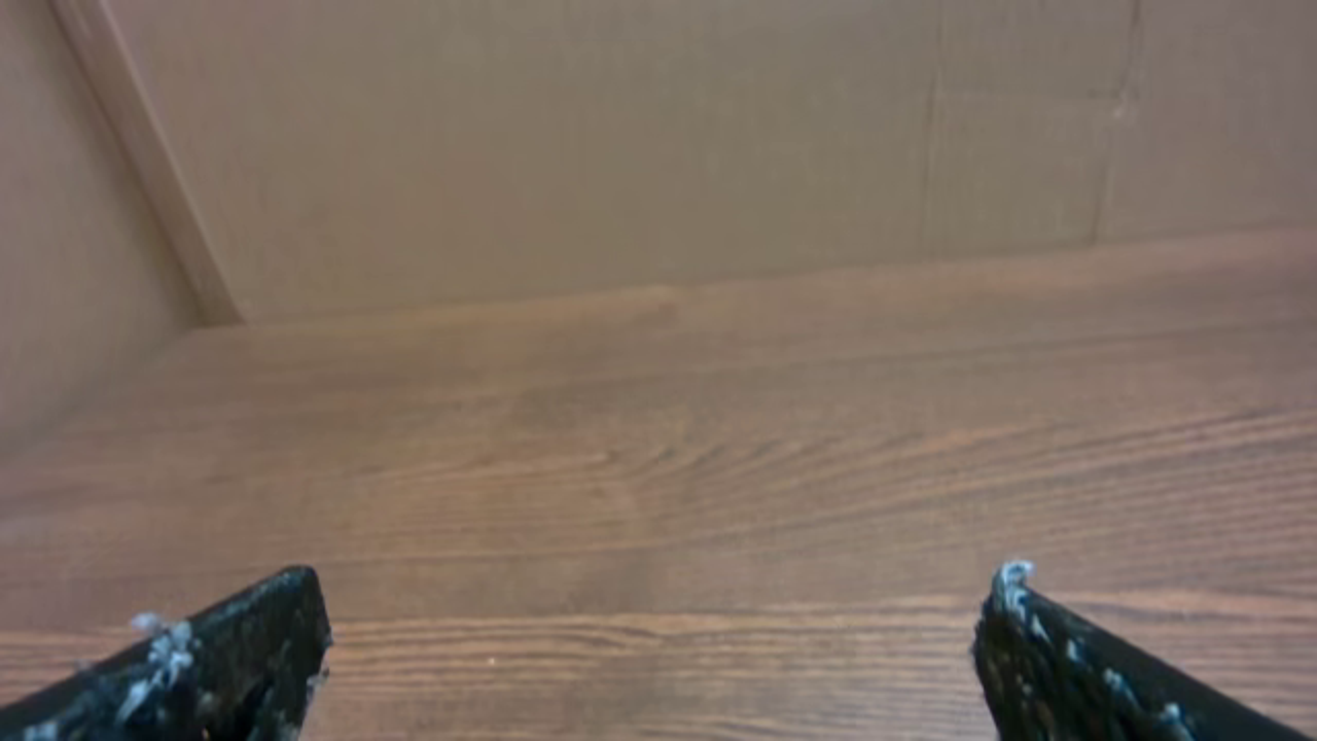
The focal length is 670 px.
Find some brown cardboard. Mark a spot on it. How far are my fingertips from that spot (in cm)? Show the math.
Where the fingertips would meet: pixel (653, 608), depth ≈ 9.5 cm
Brown cardboard: pixel (1017, 173), depth ≈ 56.0 cm
Ahead = object depth − fingertip depth = 56.0 − 9.5 = 46.5 cm
Right of the fingertips ≈ 30.2 cm
Down from the fingertips ≈ -20.0 cm
Straight-line distance = √(ahead² + right² + down²) = √(46.5² + 30.2² + (-20.0)²) = 58.9 cm
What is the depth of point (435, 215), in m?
0.62
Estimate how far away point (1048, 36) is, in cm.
50.9
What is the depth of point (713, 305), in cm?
57.3
